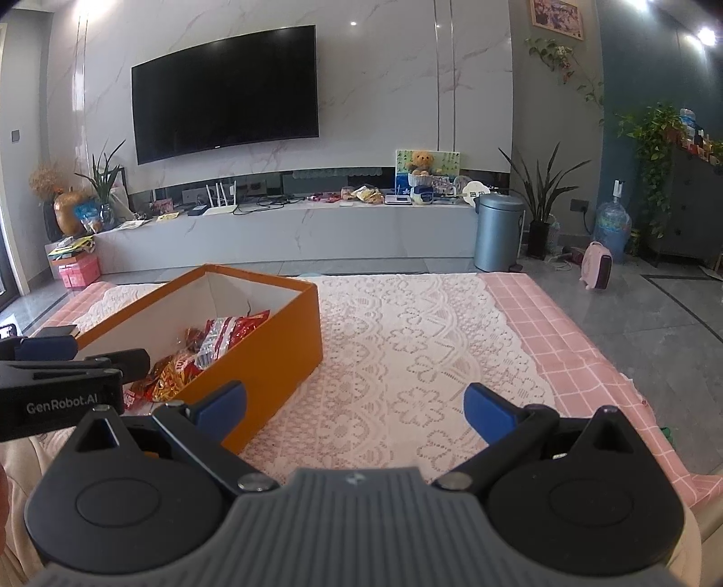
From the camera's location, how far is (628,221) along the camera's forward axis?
65.72 inches

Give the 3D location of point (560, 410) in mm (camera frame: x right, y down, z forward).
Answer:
(251, 131, 349)

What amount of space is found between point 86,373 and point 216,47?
2.086 metres

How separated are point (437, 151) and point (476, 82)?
0.516 m

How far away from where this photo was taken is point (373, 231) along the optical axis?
5.894 ft

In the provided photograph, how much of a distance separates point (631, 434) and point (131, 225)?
2344 mm

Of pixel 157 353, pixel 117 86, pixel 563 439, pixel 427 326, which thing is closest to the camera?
pixel 563 439

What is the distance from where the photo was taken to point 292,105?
1595 mm

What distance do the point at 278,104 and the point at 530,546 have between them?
197.2 cm

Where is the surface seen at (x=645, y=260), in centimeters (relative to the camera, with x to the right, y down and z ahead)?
(223.8, -33.9, 189.4)

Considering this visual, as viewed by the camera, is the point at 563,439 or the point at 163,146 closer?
the point at 563,439

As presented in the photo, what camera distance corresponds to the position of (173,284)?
1.435 ft

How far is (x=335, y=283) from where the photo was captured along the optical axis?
677 mm

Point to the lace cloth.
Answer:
(407, 343)

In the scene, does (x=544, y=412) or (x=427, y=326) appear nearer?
(x=544, y=412)

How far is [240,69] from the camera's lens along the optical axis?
1470 mm

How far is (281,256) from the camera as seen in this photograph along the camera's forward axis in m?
1.866

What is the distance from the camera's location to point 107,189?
1.726 meters

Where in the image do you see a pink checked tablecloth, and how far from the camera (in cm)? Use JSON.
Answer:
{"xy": [565, 343], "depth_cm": 46.6}
